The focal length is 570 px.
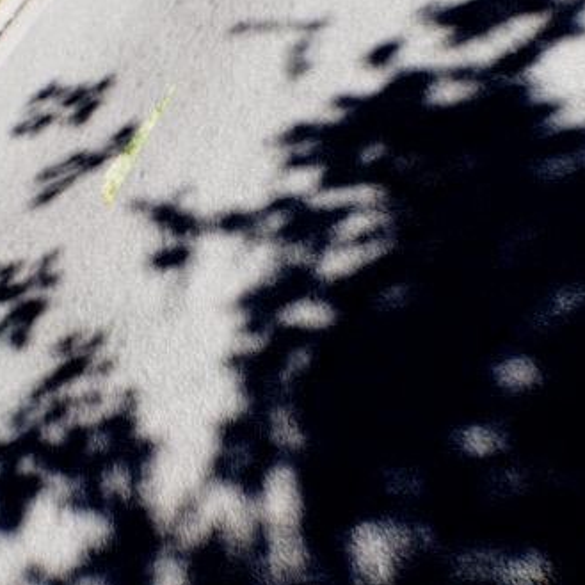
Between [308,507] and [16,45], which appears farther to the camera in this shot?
[16,45]

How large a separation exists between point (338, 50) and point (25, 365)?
2763mm

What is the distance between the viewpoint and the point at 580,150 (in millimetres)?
2780

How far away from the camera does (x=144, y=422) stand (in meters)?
3.08

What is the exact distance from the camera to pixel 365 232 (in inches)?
118

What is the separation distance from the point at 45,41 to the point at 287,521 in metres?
4.25

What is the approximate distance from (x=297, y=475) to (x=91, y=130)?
109 inches

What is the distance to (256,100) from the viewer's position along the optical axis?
3.50 metres

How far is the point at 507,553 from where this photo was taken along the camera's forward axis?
245cm

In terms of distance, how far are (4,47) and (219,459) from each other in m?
4.25

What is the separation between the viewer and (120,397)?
10.4 feet

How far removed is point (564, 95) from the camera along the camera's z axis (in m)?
2.88

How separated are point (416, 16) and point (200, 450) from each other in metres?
2.71

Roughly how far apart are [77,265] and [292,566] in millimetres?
2127

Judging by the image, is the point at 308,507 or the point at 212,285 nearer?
the point at 308,507

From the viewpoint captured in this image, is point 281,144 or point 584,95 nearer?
point 584,95

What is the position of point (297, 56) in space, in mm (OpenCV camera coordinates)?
(25, -1520, 3504)

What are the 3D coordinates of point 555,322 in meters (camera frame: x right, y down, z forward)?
(1.07, 0.10, 2.61)

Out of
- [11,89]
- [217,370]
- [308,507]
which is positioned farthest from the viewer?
[11,89]

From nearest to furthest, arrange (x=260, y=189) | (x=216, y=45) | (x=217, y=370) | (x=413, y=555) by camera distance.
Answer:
(x=413, y=555)
(x=217, y=370)
(x=260, y=189)
(x=216, y=45)

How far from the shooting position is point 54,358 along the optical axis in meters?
3.40

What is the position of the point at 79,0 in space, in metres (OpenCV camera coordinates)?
(-1.90, -2.59, 4.53)

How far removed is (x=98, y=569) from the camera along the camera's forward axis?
2913mm
